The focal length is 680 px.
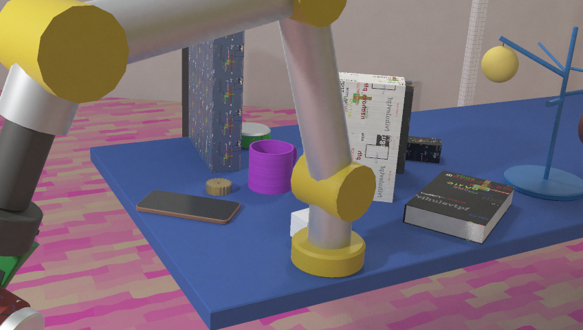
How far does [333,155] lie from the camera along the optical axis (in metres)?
0.884

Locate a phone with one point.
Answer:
(189, 207)

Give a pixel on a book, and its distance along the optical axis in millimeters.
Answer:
[459,206], 1115 millimeters

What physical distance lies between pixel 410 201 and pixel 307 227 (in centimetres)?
20.9

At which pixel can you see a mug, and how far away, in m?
(271, 166), 1.184 m

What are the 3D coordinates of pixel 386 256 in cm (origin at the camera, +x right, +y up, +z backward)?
(14.0, -13.6, -101.0)

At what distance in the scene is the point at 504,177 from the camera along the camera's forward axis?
4.326ft

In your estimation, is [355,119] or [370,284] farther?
[355,119]

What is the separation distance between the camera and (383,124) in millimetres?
1150

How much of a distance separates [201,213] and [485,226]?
447 millimetres

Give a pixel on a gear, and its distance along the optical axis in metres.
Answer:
(218, 187), 1.181 metres

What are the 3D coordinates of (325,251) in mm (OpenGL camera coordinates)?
(47, -119, -941)

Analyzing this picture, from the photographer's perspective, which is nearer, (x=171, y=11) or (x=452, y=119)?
(x=171, y=11)

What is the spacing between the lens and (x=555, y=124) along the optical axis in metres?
1.268

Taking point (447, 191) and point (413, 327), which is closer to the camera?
point (447, 191)

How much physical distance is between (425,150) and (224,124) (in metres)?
0.422

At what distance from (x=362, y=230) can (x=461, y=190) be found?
0.211 meters

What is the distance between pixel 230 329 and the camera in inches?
81.19

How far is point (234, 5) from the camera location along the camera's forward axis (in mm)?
682

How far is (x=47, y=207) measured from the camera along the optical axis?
2.789 m

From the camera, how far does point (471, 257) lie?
1051 millimetres
